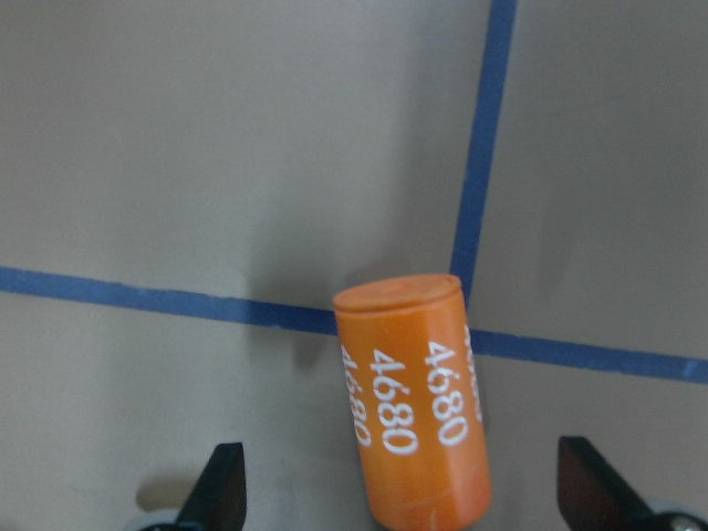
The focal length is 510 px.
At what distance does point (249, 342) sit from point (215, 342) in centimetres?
1.4

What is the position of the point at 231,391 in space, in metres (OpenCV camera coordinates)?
(-0.051, 0.050, 0.207)

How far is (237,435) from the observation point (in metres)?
0.210

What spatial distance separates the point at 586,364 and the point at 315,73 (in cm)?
15.7

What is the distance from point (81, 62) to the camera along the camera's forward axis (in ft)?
0.636

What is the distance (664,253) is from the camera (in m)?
0.202

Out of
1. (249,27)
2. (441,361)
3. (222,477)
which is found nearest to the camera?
(222,477)

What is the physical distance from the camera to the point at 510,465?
0.213m

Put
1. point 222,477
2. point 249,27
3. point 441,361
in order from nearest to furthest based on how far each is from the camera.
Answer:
point 222,477
point 441,361
point 249,27

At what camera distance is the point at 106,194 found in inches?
7.83

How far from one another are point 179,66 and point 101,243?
0.075 metres

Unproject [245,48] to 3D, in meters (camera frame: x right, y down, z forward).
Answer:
(-0.042, -0.083, 0.194)

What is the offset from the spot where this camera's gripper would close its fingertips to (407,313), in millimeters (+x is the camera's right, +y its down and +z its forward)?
(4, -43, 1)

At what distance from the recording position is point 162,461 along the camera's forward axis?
210 mm

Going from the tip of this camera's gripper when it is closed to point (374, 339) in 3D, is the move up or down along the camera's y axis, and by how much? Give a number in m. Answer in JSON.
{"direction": "up", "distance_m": 0.035}

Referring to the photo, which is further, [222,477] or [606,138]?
[606,138]

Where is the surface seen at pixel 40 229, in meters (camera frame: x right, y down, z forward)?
(-0.124, -0.015, 0.200)

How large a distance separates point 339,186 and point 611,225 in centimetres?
10.7

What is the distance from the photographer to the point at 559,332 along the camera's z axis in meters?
0.205

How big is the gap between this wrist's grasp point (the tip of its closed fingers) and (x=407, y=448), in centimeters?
0.7

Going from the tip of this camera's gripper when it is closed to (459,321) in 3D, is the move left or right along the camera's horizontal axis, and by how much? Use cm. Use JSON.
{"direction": "right", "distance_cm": 2.1}

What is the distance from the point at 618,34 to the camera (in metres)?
0.193

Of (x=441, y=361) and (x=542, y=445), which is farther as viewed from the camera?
(x=542, y=445)

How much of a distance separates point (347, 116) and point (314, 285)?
0.067 metres

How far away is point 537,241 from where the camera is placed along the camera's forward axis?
201 mm

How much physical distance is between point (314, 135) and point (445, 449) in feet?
0.402

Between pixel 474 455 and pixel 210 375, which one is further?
pixel 210 375
